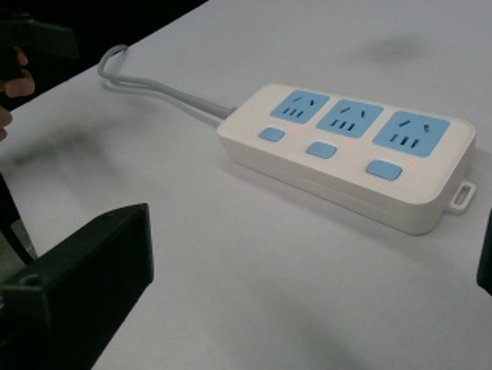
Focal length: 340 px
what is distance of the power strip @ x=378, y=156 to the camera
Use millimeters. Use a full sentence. In camera coordinates, the power strip @ x=378, y=156 has a depth of 196 mm.
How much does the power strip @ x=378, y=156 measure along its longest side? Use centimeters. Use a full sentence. The estimate for the length of the power strip @ x=378, y=156 is 17.5 cm.
